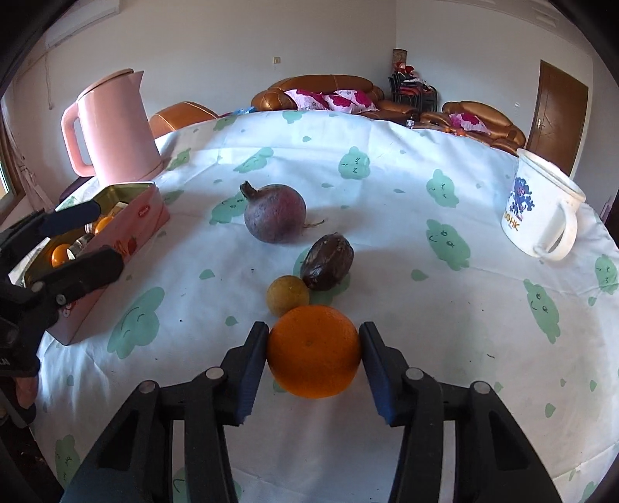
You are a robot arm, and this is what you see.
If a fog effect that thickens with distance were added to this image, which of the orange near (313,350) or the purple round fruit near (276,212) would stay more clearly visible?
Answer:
The orange
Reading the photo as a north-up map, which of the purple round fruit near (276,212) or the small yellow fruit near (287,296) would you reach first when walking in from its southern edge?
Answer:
The small yellow fruit
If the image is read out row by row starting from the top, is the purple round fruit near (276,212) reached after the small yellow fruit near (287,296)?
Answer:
No
